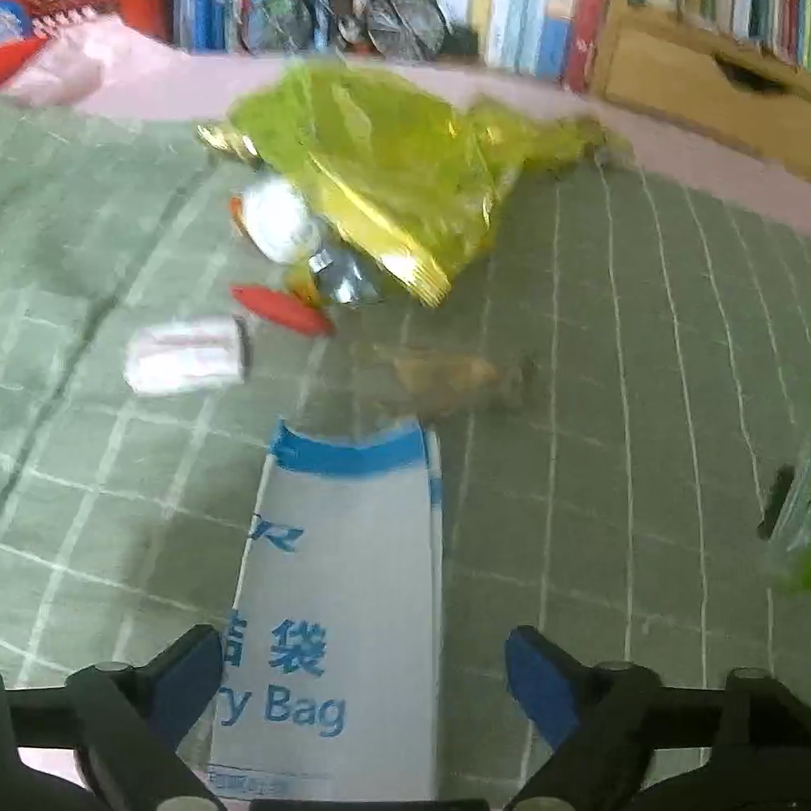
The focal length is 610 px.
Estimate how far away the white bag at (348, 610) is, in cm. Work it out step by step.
Real span ≈ 6.2 cm
Edge pixels: (232, 608), (442, 613)
Apparent span = sqrt((442 - 232)^2 + (613 - 608)^2) = 210 px
Depth = focal length * real span / apparent span = 610 * 6.2 / 210 = 18.0 cm
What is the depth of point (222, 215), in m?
0.268
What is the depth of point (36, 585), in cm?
17.2
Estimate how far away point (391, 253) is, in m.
0.212
